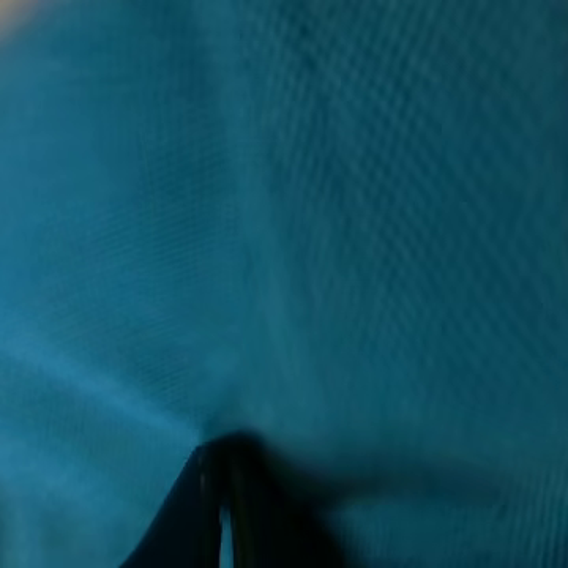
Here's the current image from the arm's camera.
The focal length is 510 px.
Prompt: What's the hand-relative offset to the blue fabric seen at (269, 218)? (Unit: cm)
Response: Go 0.6 cm to the right, 4.4 cm up and 1.4 cm forward.

